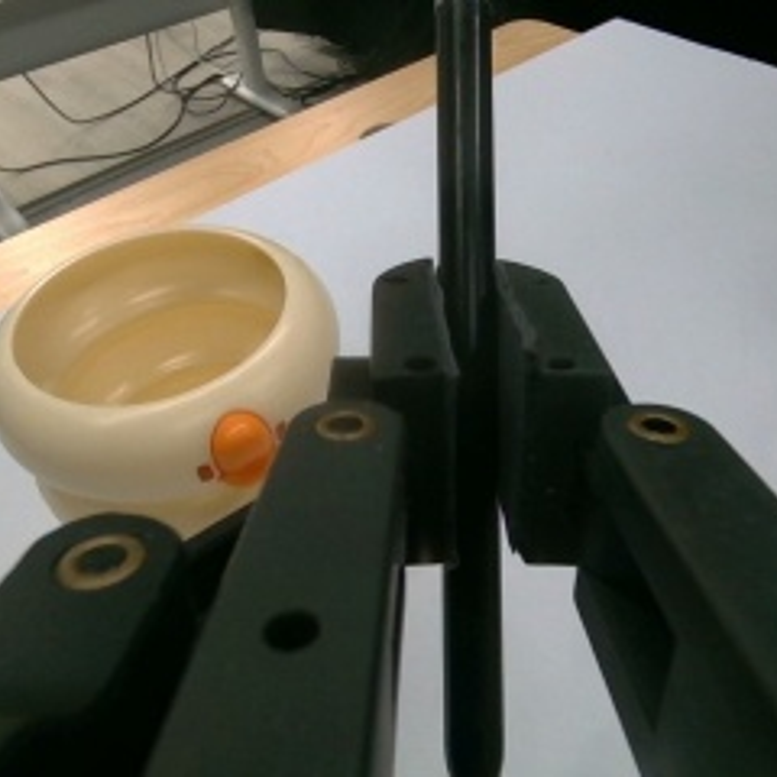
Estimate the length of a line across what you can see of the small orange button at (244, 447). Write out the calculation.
Physical size ≈ 2.0 cm
Endpoints: (244, 412), (244, 484)
Size in pixels = 484 − 412 = 72 px
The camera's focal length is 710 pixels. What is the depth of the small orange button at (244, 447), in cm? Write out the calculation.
Distance from the camera = focal length × physical size ÷ size in pixels = 710 × 2.0 ÷ 72 = 19.7 cm
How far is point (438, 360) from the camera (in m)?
0.09
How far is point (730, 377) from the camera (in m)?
0.31
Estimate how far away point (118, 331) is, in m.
0.24
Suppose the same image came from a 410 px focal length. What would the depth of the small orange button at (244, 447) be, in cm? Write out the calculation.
Distance from the camera = focal length × physical size ÷ size in pixels = 410 × 2.0 ÷ 72 = 11.4 cm
